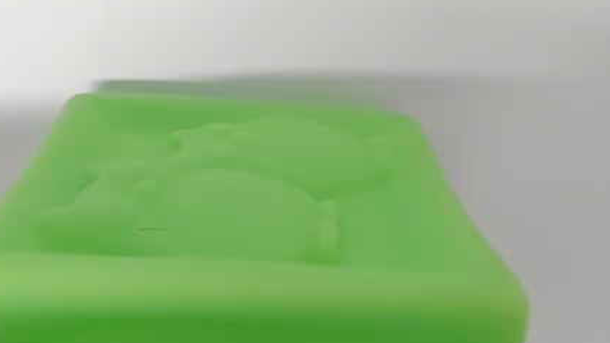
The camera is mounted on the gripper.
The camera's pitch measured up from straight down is 23 degrees.
